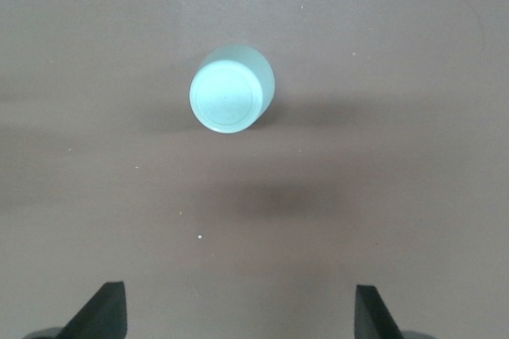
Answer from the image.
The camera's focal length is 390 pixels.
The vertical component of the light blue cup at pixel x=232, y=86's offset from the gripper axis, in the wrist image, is 94 millimetres up.
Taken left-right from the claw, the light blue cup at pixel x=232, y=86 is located 16 millimetres to the left.
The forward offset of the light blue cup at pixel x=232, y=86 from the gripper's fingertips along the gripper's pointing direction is 143 millimetres.
